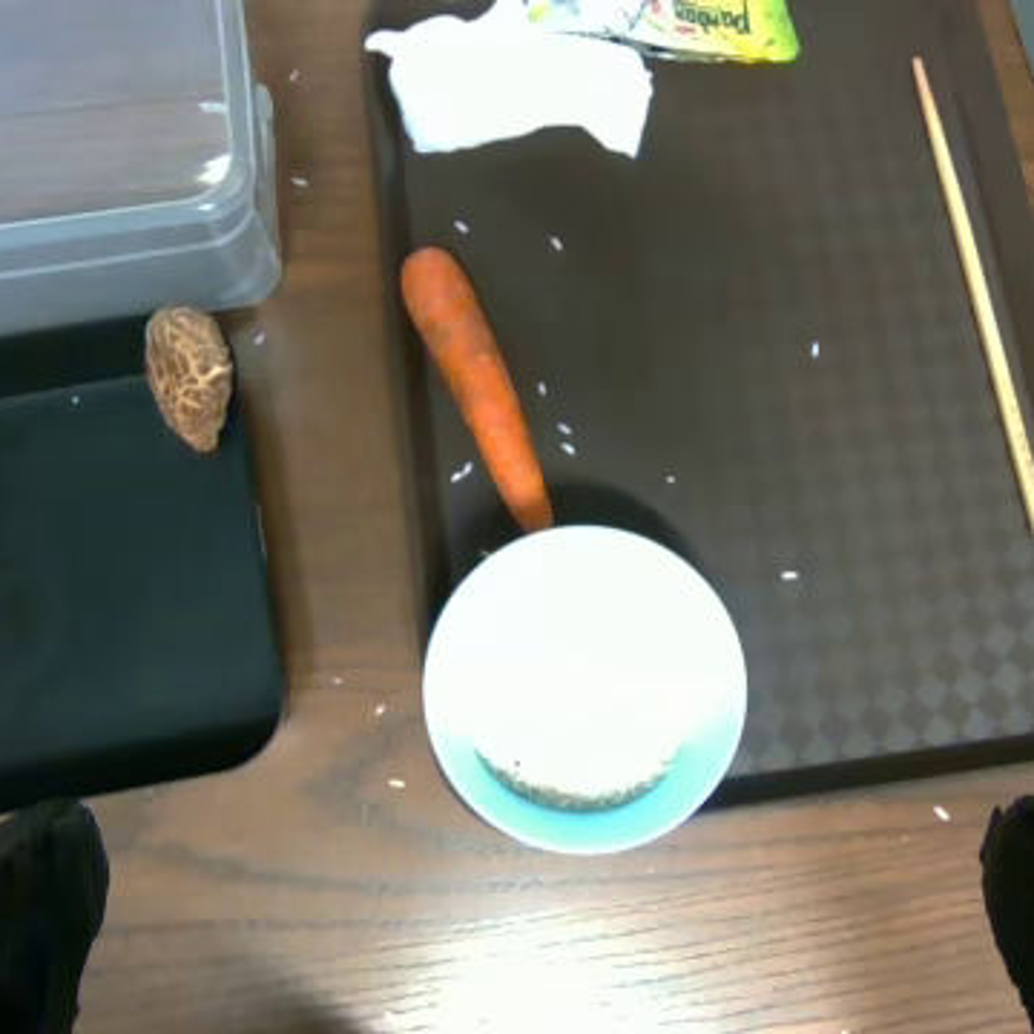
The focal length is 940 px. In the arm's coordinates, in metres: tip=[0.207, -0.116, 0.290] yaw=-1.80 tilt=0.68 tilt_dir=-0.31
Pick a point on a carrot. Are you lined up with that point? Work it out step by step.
Carrot: at (438, 288)
Going straight down, the gripper lands at: (497, 756)
Error right in the image ≈ -0.031 m
Error up in the image ≈ 0.193 m
Image right, in the arm's axes = (cos(yaw), sin(yaw)) = (cos(-1.80), sin(-1.80)) = (-0.227, -0.974)
Image up, in the arm's axes = (-sin(yaw), cos(yaw)) = (0.974, -0.227)
Move = error right × image right + error up × image up = -0.031 × (-0.227, -0.974) + 0.193 × (0.974, -0.227) = (0.195, -0.014) m
New position = tip + move = (0.207, -0.116) + (0.195, -0.014) = (0.402, -0.130) m
Length of the move = √(0.195² + (-0.014)²) = 0.196 m
Lined up (within 0.02 m)? 0.196 ≥ 0.02, so no
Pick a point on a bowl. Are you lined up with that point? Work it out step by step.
Bowl: at (584, 607)
Going straight down, the gripper lands at: (497, 756)
Error right in the image ≈ 0.033 m
Error up in the image ≈ 0.059 m
Image right, in the arm's axes = (cos(yaw), sin(yaw)) = (cos(-1.80), sin(-1.80)) = (-0.227, -0.974)
Image up, in the arm's axes = (-sin(yaw), cos(yaw)) = (0.974, -0.227)
Move = error right × image right + error up × image up = 0.033 × (-0.227, -0.974) + 0.059 × (0.974, -0.227) = (0.050, -0.046) m
New position = tip + move = (0.207, -0.116) + (0.050, -0.046) = (0.257, -0.162) m
Length of the move = √(0.050² + (-0.046)²) = 0.068 m
Lined up (within 0.02 m)? 0.068 ≥ 0.02, so no
